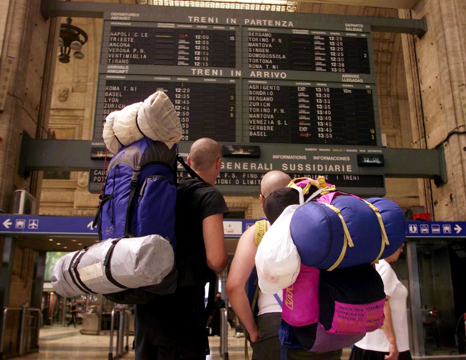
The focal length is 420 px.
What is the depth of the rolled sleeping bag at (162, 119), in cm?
193.1
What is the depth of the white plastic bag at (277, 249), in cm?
154.9
